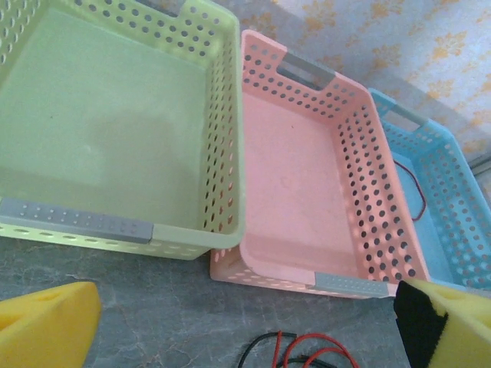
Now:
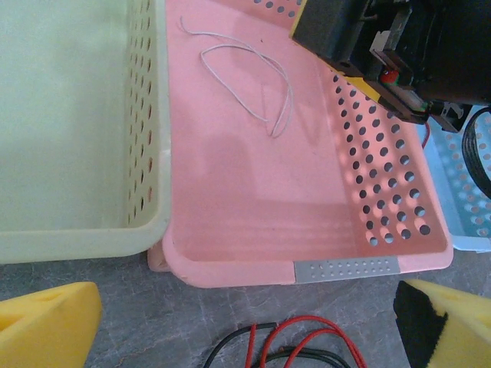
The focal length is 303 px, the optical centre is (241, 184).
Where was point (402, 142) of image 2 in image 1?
[395, 207]
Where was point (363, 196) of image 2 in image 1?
[366, 247]
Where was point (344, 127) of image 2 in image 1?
[353, 194]
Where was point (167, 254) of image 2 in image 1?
[242, 253]
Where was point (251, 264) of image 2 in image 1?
[288, 268]
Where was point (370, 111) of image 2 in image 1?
[372, 183]
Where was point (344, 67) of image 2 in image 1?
moved
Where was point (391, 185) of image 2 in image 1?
[387, 239]
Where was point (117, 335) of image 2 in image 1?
[187, 320]
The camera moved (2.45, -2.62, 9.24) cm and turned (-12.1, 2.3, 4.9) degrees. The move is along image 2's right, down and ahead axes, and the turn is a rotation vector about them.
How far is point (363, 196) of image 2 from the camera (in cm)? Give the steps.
In image 1: (366, 247)
Lens distortion: small
With the camera's turn undone = (366, 247) rotated by (12.1, -2.3, -4.9) degrees = (352, 172)
Disparity in y = 172 − 196 = -24 px
Pixels from centre = 172 − 184 = -12 px
Depth = (focal length × move down − pixels from centre × move ahead) ÷ disparity = (303 × (-2.62) − (-12) × 9.24) ÷ (-24) = (-793.86 − (-110.88)) ÷ (-24) = -682.98 ÷ (-24) = 28.5 cm
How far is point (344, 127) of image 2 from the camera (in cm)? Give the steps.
In image 1: (353, 194)
Lens distortion: small
With the camera's turn undone = (353, 194) rotated by (12.1, -2.3, -4.9) degrees = (339, 121)
Disparity in y = 121 − 127 = -6 px, too small to triangulate
Depth by eye ≈ 31.3 cm
